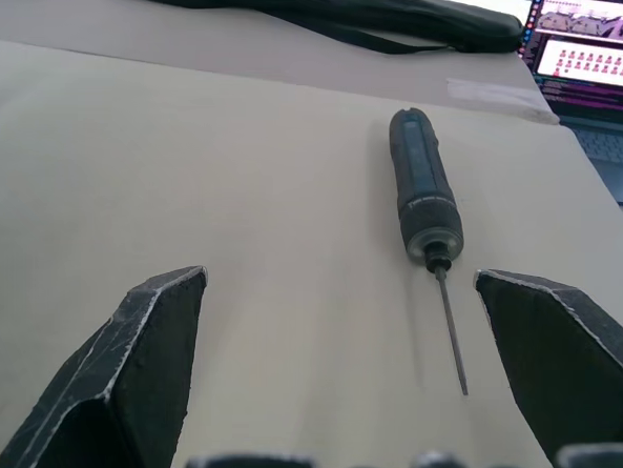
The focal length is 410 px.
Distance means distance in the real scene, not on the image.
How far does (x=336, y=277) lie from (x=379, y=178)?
107 mm

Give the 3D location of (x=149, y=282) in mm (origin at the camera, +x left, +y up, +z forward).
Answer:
(33, -10, 83)

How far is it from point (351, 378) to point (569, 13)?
2.619 feet

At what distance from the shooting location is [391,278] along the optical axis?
0.24m

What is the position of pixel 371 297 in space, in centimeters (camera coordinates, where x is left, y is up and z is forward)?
(-3.4, -3.6, 23.2)

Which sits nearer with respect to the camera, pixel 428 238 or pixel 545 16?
pixel 428 238

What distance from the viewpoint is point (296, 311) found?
0.725ft

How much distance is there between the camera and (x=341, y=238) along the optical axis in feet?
0.87

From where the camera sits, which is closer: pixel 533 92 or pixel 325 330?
pixel 325 330

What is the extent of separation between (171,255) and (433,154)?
0.19m

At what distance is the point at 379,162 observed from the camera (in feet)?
1.08

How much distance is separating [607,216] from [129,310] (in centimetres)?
35.1

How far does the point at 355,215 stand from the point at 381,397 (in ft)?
0.42

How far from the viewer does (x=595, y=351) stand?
0.209ft

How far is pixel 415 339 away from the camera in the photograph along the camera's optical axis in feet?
0.70

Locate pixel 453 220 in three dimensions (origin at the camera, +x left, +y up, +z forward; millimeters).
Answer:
(-84, 8, 243)

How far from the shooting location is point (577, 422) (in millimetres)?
68

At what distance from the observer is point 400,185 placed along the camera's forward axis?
10.85 inches

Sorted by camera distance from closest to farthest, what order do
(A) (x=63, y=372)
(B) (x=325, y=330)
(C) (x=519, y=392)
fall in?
(A) (x=63, y=372)
(C) (x=519, y=392)
(B) (x=325, y=330)

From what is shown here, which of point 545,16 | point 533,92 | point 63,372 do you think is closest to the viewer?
point 63,372

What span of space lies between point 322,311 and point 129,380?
0.540ft

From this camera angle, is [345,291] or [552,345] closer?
[552,345]

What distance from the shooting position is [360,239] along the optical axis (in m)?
0.27
